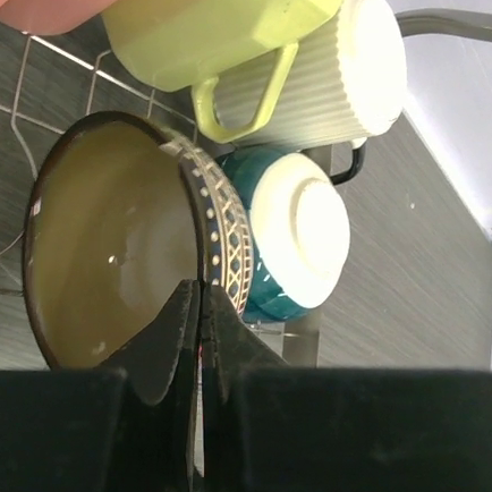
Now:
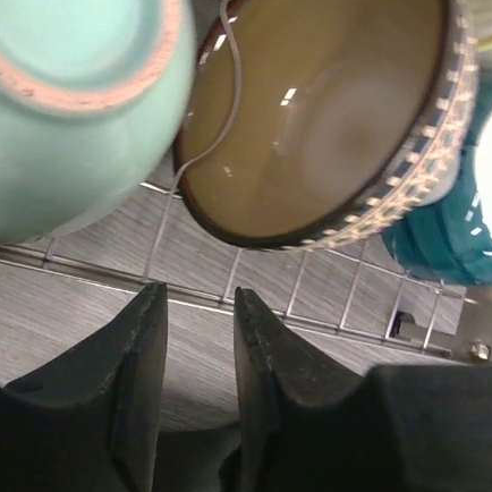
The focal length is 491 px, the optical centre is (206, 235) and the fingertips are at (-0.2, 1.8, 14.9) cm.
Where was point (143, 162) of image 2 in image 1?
out of view
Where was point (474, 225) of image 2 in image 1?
[263, 273]
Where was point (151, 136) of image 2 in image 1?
out of view
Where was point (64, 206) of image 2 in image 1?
out of view
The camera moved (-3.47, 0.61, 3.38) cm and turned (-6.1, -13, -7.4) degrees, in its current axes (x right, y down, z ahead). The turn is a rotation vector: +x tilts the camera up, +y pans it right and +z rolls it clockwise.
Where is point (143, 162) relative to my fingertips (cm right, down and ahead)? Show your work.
In image 1: out of view, so can't triangulate
Depth ~ 14.2 cm
Right of the camera = (x - centre x) * depth / focal length = (143 - 206) * 14.2 / 491 = -1.8 cm
Down from the camera = (y - centre y) * depth / focal length = (162 - 235) * 14.2 / 491 = -2.1 cm
From the fingertips = (right, down, depth) - fingertips = (-1.8, -2.1, 14.2) - (-0.2, 1.8, 14.9) = (-1.6, -3.9, -0.7) cm
Would the fingertips close on that exact spot? no
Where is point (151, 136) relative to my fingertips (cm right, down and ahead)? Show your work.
In image 1: out of view, so can't triangulate
Depth ~ 13.5 cm
Right of the camera = (x - centre x) * depth / focal length = (151 - 206) * 13.5 / 491 = -1.5 cm
Down from the camera = (y - centre y) * depth / focal length = (136 - 235) * 13.5 / 491 = -2.7 cm
From the fingertips = (right, down, depth) - fingertips = (-1.5, -2.7, 13.5) - (-0.2, 1.8, 14.9) = (-1.3, -4.5, -1.4) cm
Would the fingertips close on that exact spot? no
